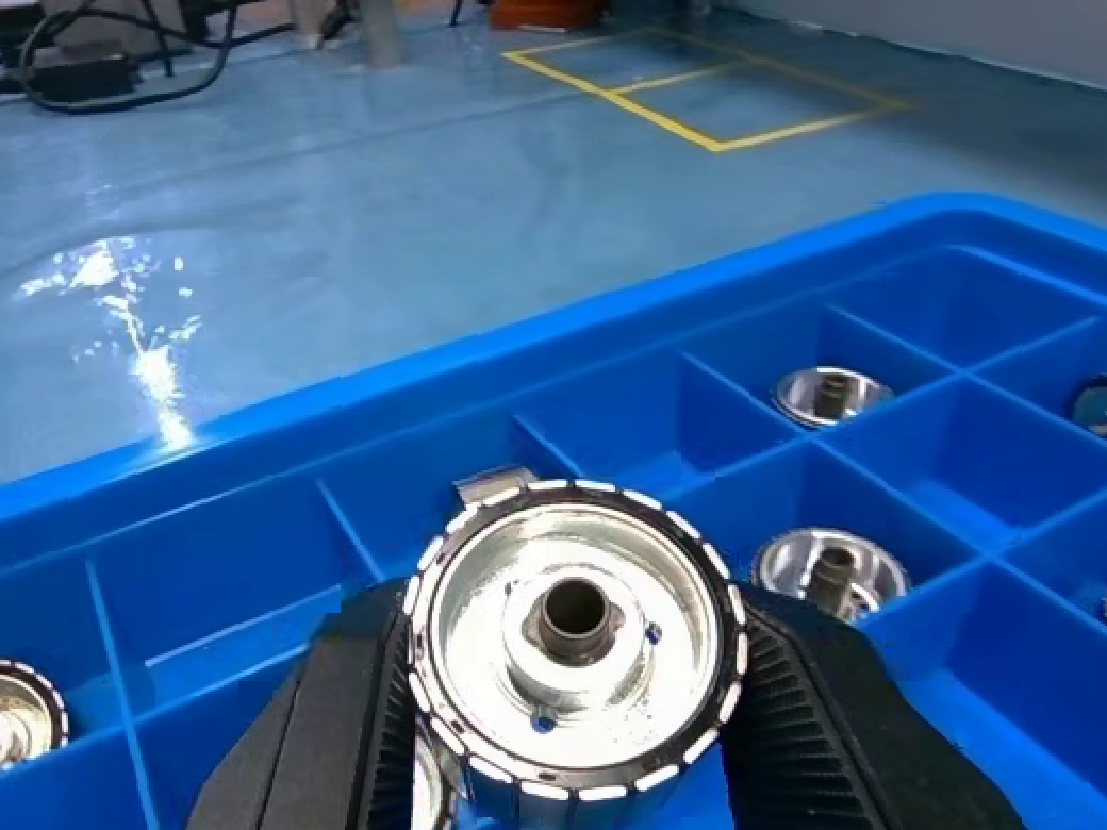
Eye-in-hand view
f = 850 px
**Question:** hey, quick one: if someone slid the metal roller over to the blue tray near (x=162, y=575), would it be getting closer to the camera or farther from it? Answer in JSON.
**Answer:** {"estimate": "farther"}

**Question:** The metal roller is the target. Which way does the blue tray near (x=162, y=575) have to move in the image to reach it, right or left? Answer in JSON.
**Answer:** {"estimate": "right"}

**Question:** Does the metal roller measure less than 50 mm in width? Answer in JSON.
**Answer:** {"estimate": true}

